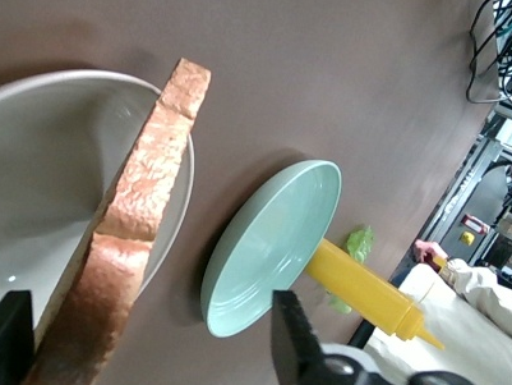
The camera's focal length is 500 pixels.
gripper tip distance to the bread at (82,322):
3.4 cm
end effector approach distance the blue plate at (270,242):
34.2 cm
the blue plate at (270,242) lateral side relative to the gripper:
Right
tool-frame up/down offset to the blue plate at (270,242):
9.4 cm down
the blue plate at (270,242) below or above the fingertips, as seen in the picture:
Above
